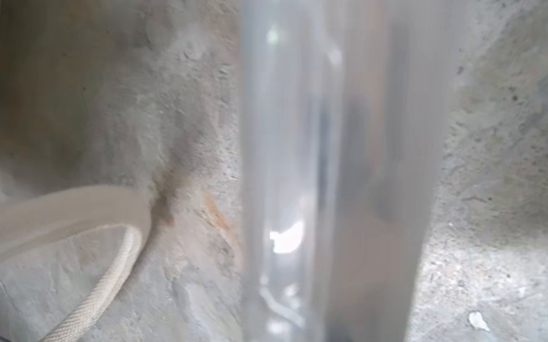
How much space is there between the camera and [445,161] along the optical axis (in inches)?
5.67

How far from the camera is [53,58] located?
12.04 inches

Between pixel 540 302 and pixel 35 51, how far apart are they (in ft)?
1.082

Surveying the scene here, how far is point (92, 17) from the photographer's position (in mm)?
264

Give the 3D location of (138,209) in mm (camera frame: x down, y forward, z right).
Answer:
(21, 255, -75)

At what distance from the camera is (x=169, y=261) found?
0.880 ft

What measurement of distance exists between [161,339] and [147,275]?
1.70 inches

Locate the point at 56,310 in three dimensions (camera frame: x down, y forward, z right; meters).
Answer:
(0.118, 0.405, -0.194)

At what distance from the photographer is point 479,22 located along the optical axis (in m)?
0.129

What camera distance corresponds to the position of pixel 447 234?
0.149 meters

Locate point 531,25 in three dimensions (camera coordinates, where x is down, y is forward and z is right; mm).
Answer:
(-37, 120, 72)

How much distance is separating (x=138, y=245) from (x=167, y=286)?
0.030 meters

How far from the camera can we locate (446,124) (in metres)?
0.141

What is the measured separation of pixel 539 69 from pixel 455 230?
5.4 cm

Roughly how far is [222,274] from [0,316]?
16.28 inches

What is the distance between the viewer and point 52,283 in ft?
1.303

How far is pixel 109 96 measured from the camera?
10.69 inches
